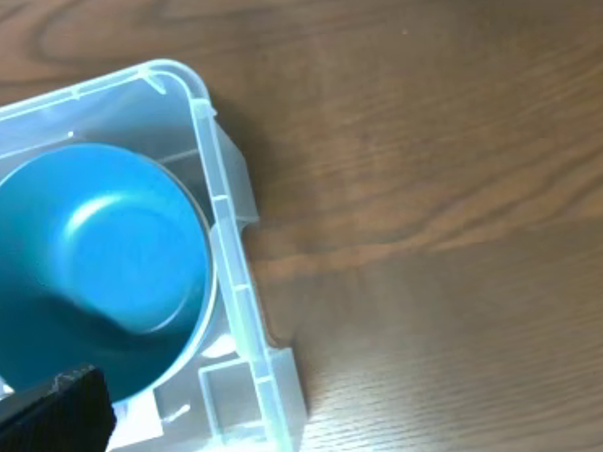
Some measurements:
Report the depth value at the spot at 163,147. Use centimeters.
42.3 cm
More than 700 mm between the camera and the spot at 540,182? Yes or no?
No
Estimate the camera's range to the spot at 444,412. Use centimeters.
39.1 cm
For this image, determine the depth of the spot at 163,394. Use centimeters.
43.1 cm
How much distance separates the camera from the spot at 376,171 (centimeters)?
41.4 cm
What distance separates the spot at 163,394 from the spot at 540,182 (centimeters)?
33.8 cm
